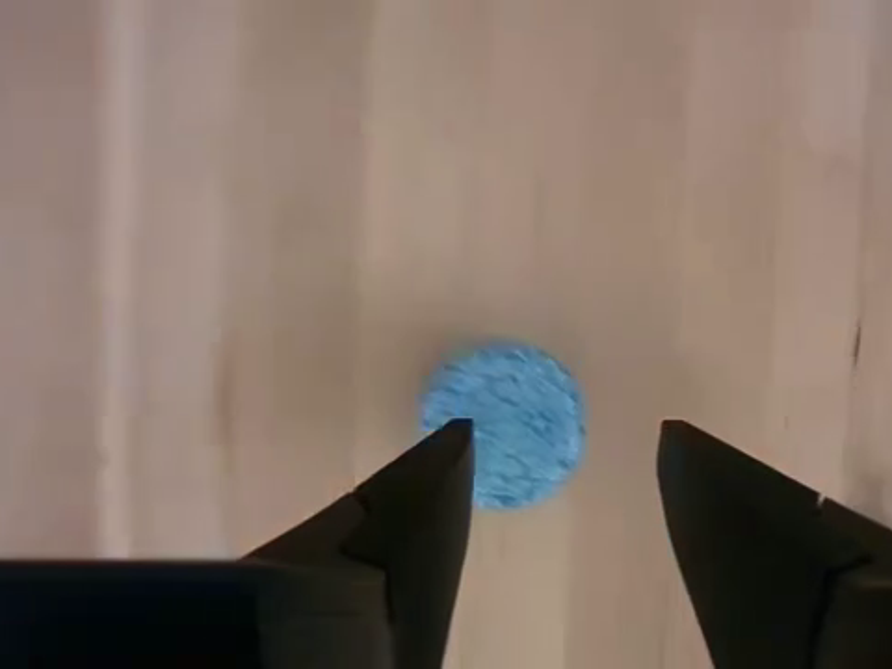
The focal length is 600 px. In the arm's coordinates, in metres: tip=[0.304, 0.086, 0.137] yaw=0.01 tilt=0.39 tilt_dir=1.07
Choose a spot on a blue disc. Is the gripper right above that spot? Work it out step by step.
Blue disc: at (500, 387)
Spot straight below the gripper: (478, 391)
Error right in the picture ≈ 0.008 m
Error up in the picture ≈ 0.001 m
Picture right, in the arm's axes = (cos(yaw), sin(yaw)) = (cos(0.01), sin(0.01)) = (1.000, 0.010)
Picture up, in the arm's axes = (-sin(yaw), cos(yaw)) = (-0.010, 1.000)
Move = error right · picture right + error up · picture up = 0.008 · (1.000, 0.010) + 0.001 · (-0.010, 1.000) = (0.008, 0.001) m
Goal = tip + move = (0.304, 0.086) + (0.008, 0.001) = (0.312, 0.087) m
Distance to move = √(0.008² + 0.001²) = 0.008 m
Lined up (within 0.02 m)? 0.008 < 0.02, so yes
